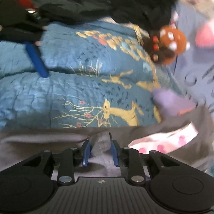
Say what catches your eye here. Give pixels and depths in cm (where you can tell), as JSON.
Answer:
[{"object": "sock", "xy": [164, 140], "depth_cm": 19.0}, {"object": "garment", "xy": [52, 140]}]

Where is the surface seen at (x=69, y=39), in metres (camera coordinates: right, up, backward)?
(-0.121, 0.226, -0.346)

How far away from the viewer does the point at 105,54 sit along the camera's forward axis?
38.5 cm

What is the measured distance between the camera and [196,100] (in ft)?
1.515

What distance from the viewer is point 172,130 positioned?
20.9 cm

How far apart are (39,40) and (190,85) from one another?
617 millimetres

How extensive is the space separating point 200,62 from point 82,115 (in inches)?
24.56

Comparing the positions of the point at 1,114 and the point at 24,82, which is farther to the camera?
the point at 24,82

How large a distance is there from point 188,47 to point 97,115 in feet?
1.804

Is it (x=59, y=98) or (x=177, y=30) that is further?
(x=177, y=30)

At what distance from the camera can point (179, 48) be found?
44.6 centimetres

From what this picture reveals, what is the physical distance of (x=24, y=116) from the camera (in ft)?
0.574

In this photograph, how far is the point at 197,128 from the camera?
21.2 cm

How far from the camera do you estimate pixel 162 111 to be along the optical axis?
0.303m

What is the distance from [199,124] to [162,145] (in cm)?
12.6

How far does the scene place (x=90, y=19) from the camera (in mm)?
418

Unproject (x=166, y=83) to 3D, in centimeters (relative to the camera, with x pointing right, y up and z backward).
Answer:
(27.7, 11.3, -51.4)

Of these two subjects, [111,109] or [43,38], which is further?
[43,38]
